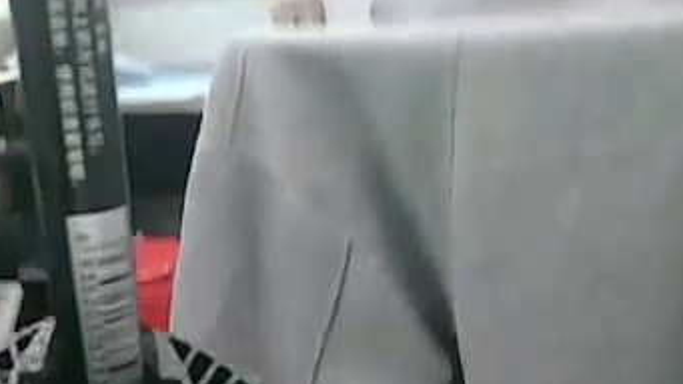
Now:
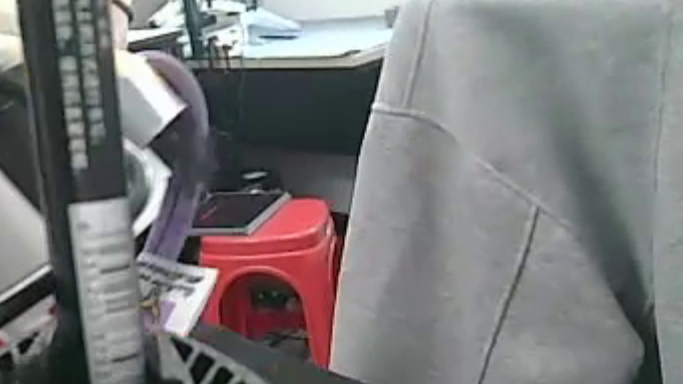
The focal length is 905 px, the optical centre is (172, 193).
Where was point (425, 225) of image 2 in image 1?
[251, 260]
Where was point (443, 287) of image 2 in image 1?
[269, 320]
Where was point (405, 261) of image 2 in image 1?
[233, 296]
